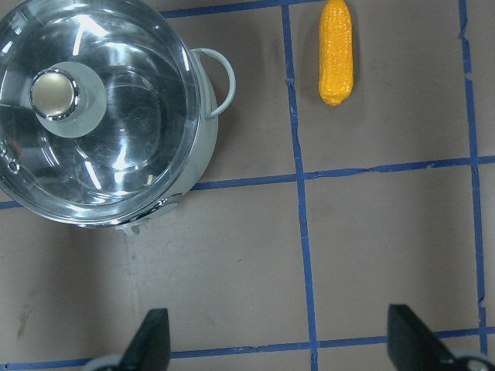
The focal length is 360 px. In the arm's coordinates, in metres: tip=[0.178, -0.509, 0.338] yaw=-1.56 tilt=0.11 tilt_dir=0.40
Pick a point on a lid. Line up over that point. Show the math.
Lid: at (100, 104)
Spot straight below the gripper: (269, 229)
Offset right in the image ≈ -0.157 m
Offset up in the image ≈ 0.138 m
Image right, in the arm's axes = (cos(yaw), sin(yaw)) = (cos(-1.56), sin(-1.56)) = (0.011, -1.000)
Image up, in the arm's axes = (-sin(yaw), cos(yaw)) = (1.000, 0.011)
Move = offset right · image right + offset up · image up = -0.157 · (0.011, -1.000) + 0.138 · (1.000, 0.011) = (0.136, 0.159) m
Goal = tip + move = (0.178, -0.509) + (0.136, 0.159) = (0.314, -0.350) m
Length of the move = √(0.136² + 0.159²) = 0.209 m
Lined up before moving (within 0.02 m)? 0.209 ≥ 0.02, so no
